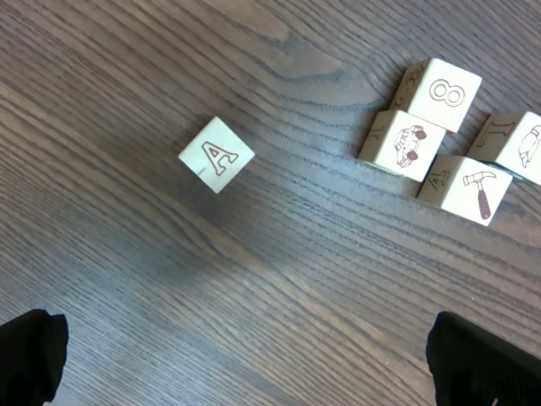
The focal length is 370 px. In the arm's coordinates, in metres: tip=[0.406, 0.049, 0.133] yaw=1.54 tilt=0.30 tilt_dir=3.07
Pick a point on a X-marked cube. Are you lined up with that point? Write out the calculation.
X-marked cube: pixel (215, 156)
Where the gripper would land: (229, 222)
Offset right in the picture: about -0.007 m
Offset up in the picture: about 0.043 m
Picture right, in the arm's axes = (cos(yaw), sin(yaw)) = (cos(1.54), sin(1.54)) = (0.031, 1.000)
Picture up, in the arm's axes = (-sin(yaw), cos(yaw)) = (-1.000, 0.031)
Move = offset right * picture right + offset up * picture up = -0.007 * (0.031, 1.000) + 0.043 * (-1.000, 0.031) = (-0.043, -0.006) m
New position = tip + move = (0.406, 0.049) + (-0.043, -0.006) = (0.363, 0.043) m
Distance to move = sqrt((-0.043)^2 + (-0.006)^2) = 0.043 m
Lined up (within 0.02 m)? 0.043 >= 0.02, so no
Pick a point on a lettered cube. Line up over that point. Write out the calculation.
Lettered cube: pixel (521, 142)
Where the gripper would land: (229, 222)
Offset right in the picture: about 0.156 m
Offset up in the picture: about 0.052 m
Picture right, in the arm's axes = (cos(yaw), sin(yaw)) = (cos(1.54), sin(1.54)) = (0.031, 1.000)
Picture up, in the arm's axes = (-sin(yaw), cos(yaw)) = (-1.000, 0.031)
Move = offset right * picture right + offset up * picture up = 0.156 * (0.031, 1.000) + 0.052 * (-1.000, 0.031) = (-0.047, 0.158) m
New position = tip + move = (0.406, 0.049) + (-0.047, 0.158) = (0.359, 0.207) m
Distance to move = sqrt((-0.047)^2 + 0.158^2) = 0.165 m
Lined up already (within 0.02 m)? 0.165 >= 0.02, so no
